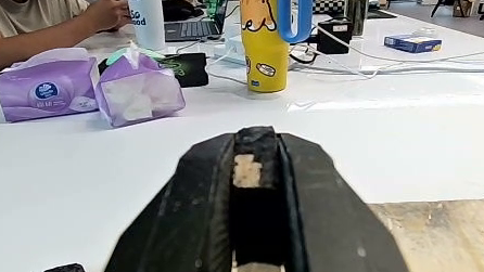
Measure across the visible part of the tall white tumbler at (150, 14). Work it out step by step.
True size ≈ 8.3 cm
Endpoints: (130, 18), (162, 13)
Apparent size = √((162 - 130)² + (18 - 13)²) = 32 px
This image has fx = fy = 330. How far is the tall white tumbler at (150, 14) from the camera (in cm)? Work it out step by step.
Distance = focal length · true size / apparent size = 330 · 8.3 / 32 = 85.6 cm
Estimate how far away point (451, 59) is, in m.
0.580
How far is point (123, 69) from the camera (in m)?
0.363
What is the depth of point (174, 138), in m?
0.344
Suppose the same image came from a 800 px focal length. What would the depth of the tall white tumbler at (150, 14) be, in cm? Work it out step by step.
Distance = focal length · true size / apparent size = 800 · 8.3 / 32 = 207.5 cm
